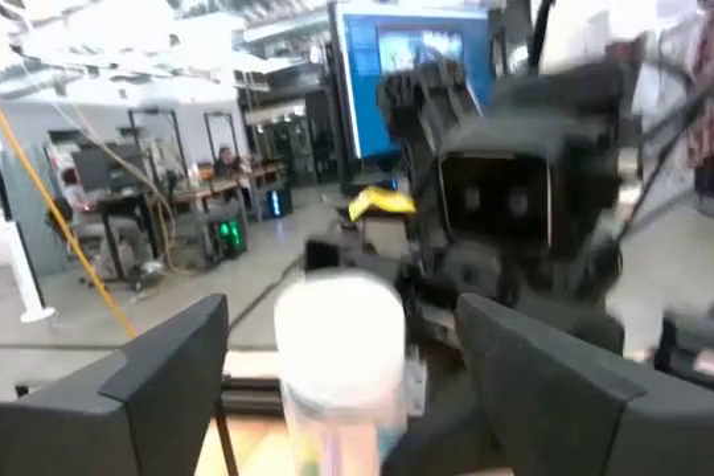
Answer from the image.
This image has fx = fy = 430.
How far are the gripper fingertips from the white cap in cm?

Approx. 0.4 cm

